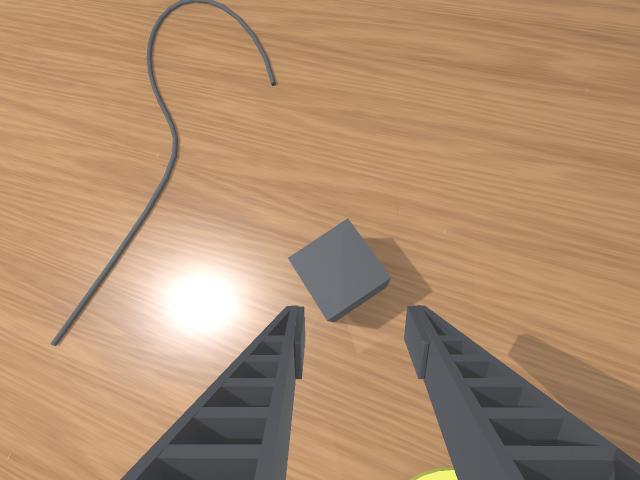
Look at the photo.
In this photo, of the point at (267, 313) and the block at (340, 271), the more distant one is the point at (267, 313).
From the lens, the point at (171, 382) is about 21.0 cm away.
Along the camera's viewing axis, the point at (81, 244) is 24.8 cm out.
